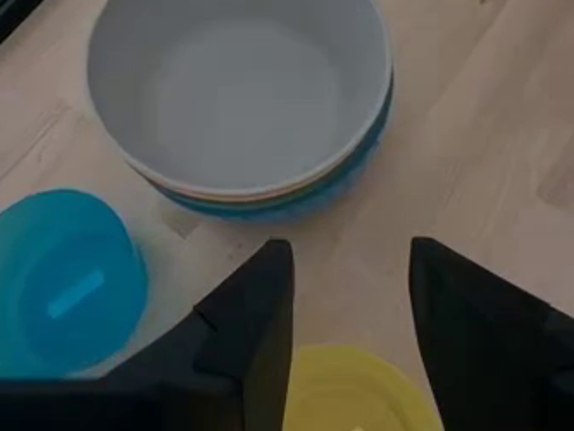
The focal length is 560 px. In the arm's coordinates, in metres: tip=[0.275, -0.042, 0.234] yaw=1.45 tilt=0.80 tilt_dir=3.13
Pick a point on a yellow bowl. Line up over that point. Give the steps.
Yellow bowl: pixel (342, 407)
Going straight down, the gripper lands at: (369, 376)
Gap right in the picture ≈ -0.016 m
Gap up in the picture ≈ -0.016 m
Picture right, in the arm's axes = (cos(yaw), sin(yaw)) = (cos(1.45), sin(1.45)) = (0.121, 0.993)
Picture up, in the arm's axes = (-sin(yaw), cos(yaw)) = (-0.993, 0.121)
Move = gap right × picture right + gap up × picture up = -0.016 × (0.121, 0.993) + (-0.016) × (-0.993, 0.121) = (0.014, -0.018) m
Target = tip + move = (0.275, -0.042) + (0.014, -0.018) = (0.289, -0.060) m
Distance to move = √(0.014² + (-0.018)²) = 0.023 m
Already lined up (within 0.02 m)? 0.023 ≥ 0.02, so no
